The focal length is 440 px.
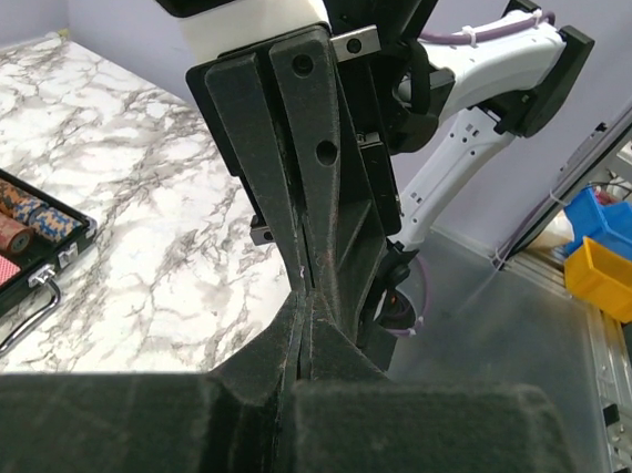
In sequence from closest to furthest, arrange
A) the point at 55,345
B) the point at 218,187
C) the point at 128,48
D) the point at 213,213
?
1. the point at 55,345
2. the point at 213,213
3. the point at 218,187
4. the point at 128,48

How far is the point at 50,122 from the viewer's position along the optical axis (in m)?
0.730

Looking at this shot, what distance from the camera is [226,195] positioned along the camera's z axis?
755 mm

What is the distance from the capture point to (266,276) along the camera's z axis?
66.2 centimetres

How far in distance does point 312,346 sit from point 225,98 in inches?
4.41

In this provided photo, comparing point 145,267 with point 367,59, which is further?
point 145,267

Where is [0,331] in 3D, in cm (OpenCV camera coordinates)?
(-34.8, 10.5, 48.0)

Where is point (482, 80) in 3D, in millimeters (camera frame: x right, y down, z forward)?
(142, -133, 367)

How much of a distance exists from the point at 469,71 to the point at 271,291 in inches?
16.27

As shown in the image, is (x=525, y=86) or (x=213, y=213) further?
(x=213, y=213)

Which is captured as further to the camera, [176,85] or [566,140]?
[176,85]

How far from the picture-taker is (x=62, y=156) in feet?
2.256

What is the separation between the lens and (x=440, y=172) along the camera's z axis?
1.743 feet

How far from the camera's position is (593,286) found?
879 mm

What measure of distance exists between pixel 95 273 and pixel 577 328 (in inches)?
33.79

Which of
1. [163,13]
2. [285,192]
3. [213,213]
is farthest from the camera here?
[163,13]

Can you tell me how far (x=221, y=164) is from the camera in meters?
0.807

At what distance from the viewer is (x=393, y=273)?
591 mm

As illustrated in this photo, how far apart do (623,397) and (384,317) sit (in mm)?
470

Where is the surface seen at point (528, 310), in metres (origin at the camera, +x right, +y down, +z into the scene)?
(0.411, 0.144, 0.822)

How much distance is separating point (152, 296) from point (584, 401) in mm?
712

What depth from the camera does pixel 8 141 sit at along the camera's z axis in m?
0.671

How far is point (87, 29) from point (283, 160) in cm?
98.9
